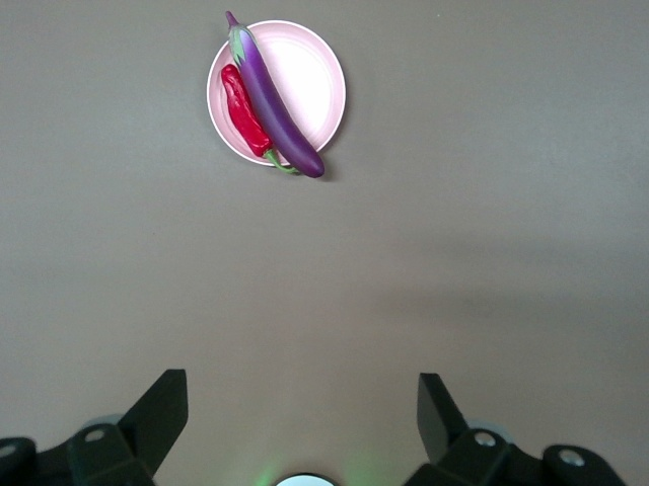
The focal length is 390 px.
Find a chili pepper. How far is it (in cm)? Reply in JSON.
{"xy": [239, 108], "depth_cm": 54.9}
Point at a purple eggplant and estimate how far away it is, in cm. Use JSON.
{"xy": [276, 120], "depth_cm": 52.7}
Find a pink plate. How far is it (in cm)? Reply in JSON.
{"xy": [302, 65], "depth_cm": 56.2}
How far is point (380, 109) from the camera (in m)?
0.573
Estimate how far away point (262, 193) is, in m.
0.604
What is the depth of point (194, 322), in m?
0.646
